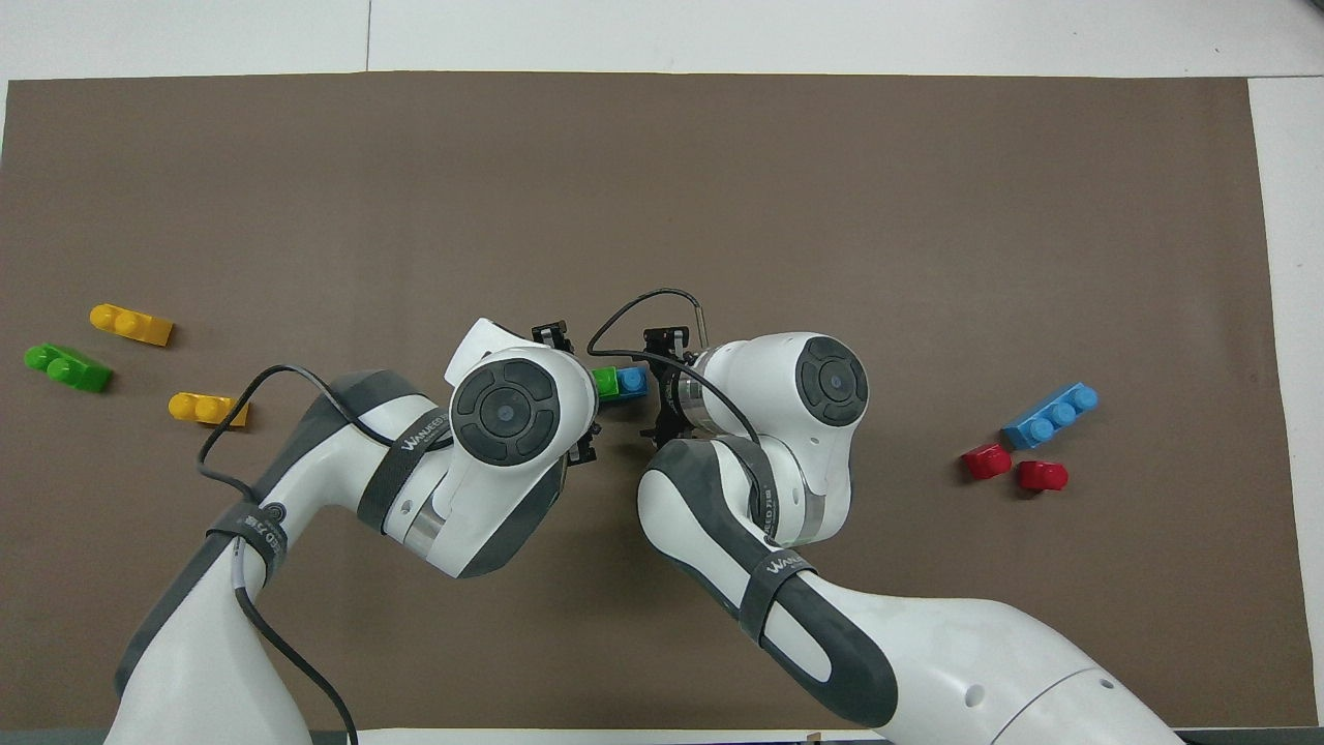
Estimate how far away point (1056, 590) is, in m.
0.83
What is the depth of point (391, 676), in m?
0.81
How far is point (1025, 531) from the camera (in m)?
0.84
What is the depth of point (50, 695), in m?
0.81
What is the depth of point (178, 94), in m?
0.90
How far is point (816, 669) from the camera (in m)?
0.43
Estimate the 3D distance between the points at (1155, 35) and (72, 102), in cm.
139.8
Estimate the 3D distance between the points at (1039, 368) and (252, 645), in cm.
83.6
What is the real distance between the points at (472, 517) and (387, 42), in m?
0.71
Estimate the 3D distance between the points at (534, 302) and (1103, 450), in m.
0.71
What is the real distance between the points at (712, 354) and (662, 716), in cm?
45.0
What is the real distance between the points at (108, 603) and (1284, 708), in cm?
135.6
